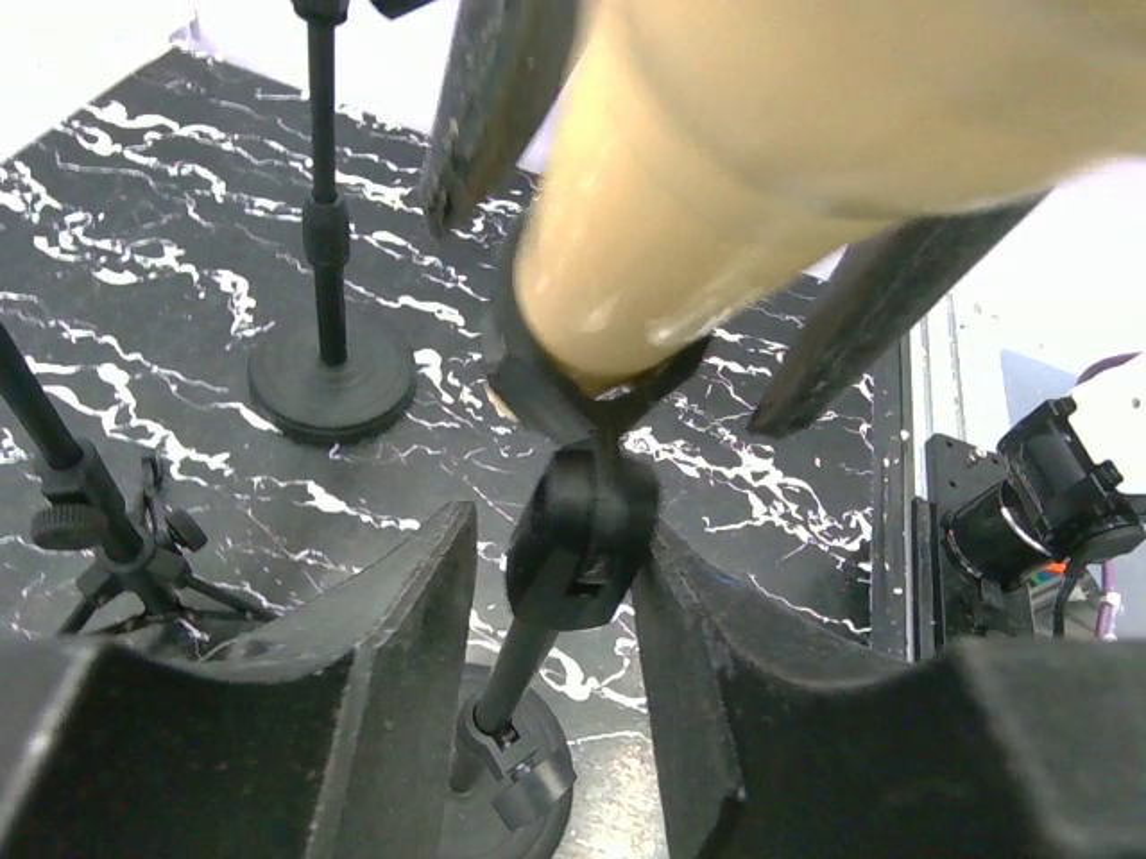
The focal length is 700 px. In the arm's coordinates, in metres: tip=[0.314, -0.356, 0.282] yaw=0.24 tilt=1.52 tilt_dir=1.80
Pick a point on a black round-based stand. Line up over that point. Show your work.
Black round-based stand: at (324, 403)
Spot straight below the gripper: (551, 520)
Offset right in the image ≈ -0.101 m
Offset up in the image ≈ 0.209 m
Image right, in the arm's axes = (cos(yaw), sin(yaw)) = (cos(0.24), sin(0.24)) = (0.971, 0.238)
Image up, in the arm's axes = (-sin(yaw), cos(yaw)) = (-0.238, 0.971)
Move = offset right × image right + offset up × image up = -0.101 × (0.971, 0.238) + 0.209 × (-0.238, 0.971) = (-0.148, 0.179) m
Goal = tip + move = (0.314, -0.356) + (-0.148, 0.179) = (0.166, -0.177) m
Length of the move = √((-0.148)² + 0.179²) = 0.232 m
Lined up before the move (within 0.02 m)? 0.232 ≥ 0.02, so no
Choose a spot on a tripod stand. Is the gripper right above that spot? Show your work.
Tripod stand: at (140, 562)
Spot straight below the gripper: (551, 520)
Offset right in the image ≈ -0.145 m
Offset up in the image ≈ 0.059 m (measured parallel to the ground, though from here the point appears below the landing spot)
Image right, in the arm's axes = (cos(yaw), sin(yaw)) = (cos(0.24), sin(0.24)) = (0.971, 0.238)
Image up, in the arm's axes = (-sin(yaw), cos(yaw)) = (-0.238, 0.971)
Move = offset right × image right + offset up × image up = -0.145 × (0.971, 0.238) + 0.059 × (-0.238, 0.971) = (-0.155, 0.023) m
Goal = tip + move = (0.314, -0.356) + (-0.155, 0.023) = (0.159, -0.333) m
Length of the move = √((-0.155)² + 0.023²) = 0.157 m
Lined up (within 0.02 m)? 0.157 ≥ 0.02, so no
